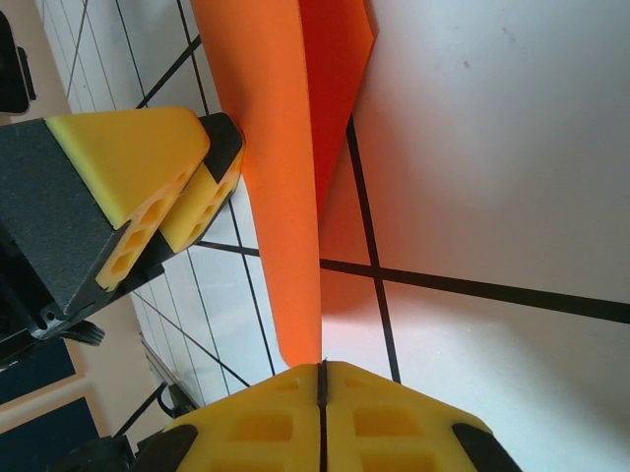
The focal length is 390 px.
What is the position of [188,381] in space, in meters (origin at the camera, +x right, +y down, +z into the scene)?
(-0.144, 0.161, 0.441)

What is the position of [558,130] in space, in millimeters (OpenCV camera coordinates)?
(44, -20, 70)

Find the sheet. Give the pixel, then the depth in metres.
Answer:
(276,177), 0.144 metres

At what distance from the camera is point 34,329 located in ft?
0.416

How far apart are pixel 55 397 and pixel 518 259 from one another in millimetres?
759

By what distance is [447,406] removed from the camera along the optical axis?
0.068 metres

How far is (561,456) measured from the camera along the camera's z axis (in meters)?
0.088

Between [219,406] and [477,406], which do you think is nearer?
[219,406]

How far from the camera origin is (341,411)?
0.068 m

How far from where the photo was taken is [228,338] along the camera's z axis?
0.877 ft

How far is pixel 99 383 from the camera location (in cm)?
66.2

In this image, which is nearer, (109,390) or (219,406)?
(219,406)

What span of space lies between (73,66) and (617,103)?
0.545 metres

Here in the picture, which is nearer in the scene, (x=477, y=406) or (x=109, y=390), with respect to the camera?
(x=477, y=406)

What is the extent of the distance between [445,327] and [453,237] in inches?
1.05

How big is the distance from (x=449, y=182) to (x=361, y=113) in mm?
33

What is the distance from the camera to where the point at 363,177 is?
114mm

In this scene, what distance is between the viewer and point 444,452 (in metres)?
0.056
